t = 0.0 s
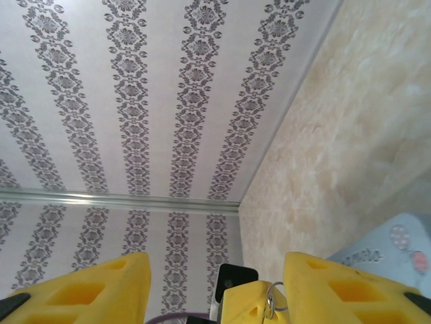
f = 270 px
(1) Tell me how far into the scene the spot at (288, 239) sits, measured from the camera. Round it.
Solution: around 52 cm
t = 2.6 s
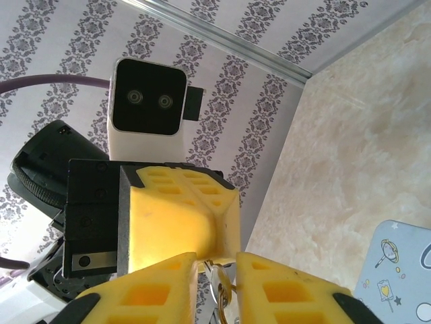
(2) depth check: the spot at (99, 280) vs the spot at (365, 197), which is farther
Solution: the spot at (365, 197)
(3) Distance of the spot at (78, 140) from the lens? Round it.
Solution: around 22 cm
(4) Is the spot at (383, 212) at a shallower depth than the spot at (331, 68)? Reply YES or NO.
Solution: YES
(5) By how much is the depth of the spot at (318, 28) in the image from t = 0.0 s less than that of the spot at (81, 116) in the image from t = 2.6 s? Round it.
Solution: 24 cm
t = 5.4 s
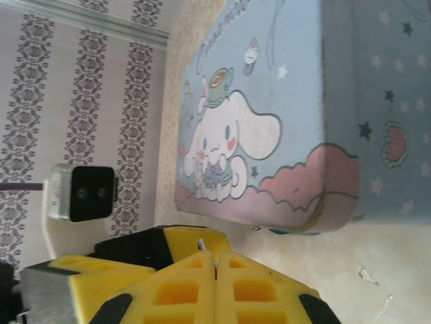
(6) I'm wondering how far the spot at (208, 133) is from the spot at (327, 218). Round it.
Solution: around 10 cm
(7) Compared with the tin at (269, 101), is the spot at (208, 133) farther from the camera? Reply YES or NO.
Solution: YES
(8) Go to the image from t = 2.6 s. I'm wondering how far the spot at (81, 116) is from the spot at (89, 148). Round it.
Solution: around 56 cm
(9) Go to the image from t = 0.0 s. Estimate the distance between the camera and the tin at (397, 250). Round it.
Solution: around 19 cm
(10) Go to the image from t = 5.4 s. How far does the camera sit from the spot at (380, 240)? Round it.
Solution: around 14 cm
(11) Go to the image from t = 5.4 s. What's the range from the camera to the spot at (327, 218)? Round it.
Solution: around 8 cm
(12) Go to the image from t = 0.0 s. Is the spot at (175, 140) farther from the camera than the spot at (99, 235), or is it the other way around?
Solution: the spot at (99, 235)
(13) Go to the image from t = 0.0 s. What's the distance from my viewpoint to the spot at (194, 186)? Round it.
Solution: around 88 cm
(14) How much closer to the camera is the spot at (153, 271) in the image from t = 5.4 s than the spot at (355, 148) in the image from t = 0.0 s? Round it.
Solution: 22 cm
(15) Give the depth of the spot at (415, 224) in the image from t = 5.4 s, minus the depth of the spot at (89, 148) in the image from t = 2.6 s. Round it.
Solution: -10 cm
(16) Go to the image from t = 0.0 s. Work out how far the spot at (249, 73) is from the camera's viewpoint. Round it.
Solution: around 55 cm
